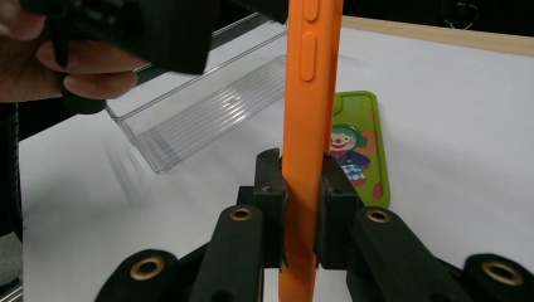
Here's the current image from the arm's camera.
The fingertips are 0.100 meters off the work surface.
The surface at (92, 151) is 0.000 meters above the work surface.
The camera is 0.180 meters above the work surface.
